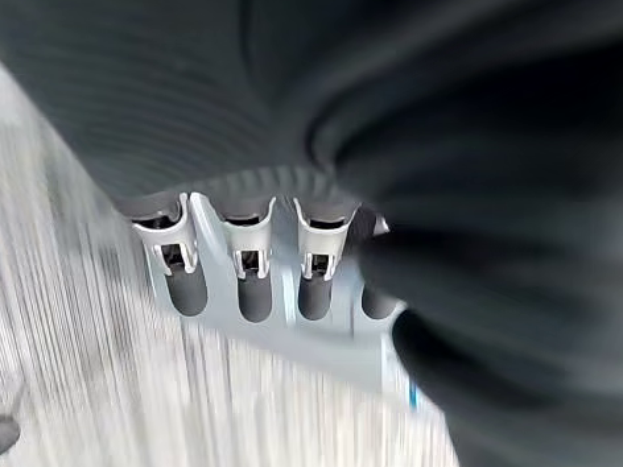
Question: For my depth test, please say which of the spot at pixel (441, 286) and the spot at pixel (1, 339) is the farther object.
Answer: Between the spot at pixel (441, 286) and the spot at pixel (1, 339), the greater distance from the camera belongs to the spot at pixel (1, 339).

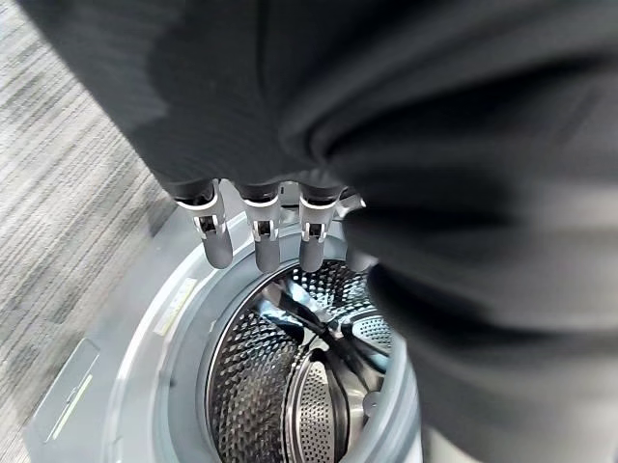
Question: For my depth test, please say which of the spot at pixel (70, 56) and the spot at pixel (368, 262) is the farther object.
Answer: Between the spot at pixel (70, 56) and the spot at pixel (368, 262), the greater distance from the camera belongs to the spot at pixel (368, 262).

